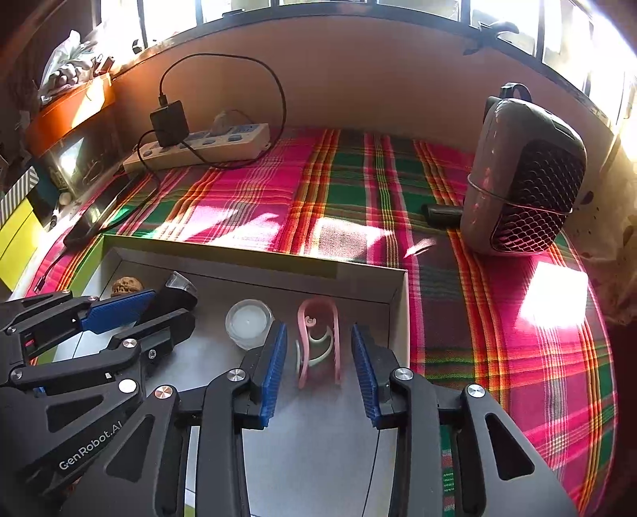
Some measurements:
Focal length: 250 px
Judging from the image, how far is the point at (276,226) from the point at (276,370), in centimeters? approximately 13.4 centimeters
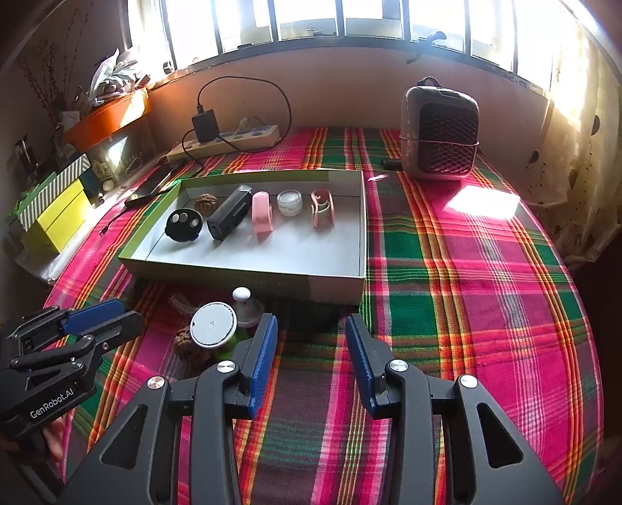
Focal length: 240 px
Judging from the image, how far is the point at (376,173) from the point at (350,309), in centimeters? approximately 22.1 centimeters
